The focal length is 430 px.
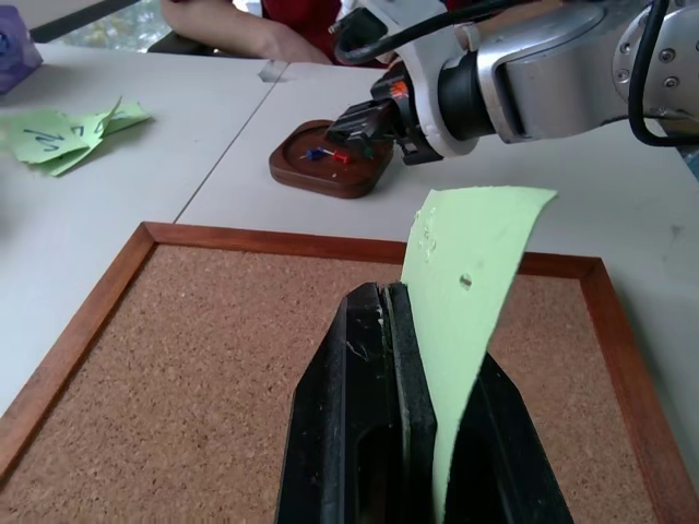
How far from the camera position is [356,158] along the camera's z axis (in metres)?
0.345

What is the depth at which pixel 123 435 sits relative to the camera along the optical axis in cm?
19.3

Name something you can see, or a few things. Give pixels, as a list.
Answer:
- green note [471, 317]

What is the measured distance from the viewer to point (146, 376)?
0.700ft

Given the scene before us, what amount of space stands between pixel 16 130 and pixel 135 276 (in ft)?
0.839

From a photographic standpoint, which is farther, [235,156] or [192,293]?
[235,156]

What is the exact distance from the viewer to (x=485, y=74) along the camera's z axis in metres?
0.213

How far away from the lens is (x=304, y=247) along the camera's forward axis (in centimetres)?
27.5

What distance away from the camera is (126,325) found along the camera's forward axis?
235 mm

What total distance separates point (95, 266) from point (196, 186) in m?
0.101

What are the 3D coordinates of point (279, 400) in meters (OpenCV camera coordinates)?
(-0.033, 0.065, 0.205)

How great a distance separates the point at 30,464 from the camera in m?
0.183

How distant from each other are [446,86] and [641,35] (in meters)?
0.088

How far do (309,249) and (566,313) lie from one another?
0.156 m

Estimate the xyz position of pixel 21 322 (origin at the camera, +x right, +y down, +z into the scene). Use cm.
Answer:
(-17.8, 3.2, 23.2)

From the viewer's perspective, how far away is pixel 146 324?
9.27 inches

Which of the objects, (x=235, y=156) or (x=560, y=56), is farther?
(x=235, y=156)
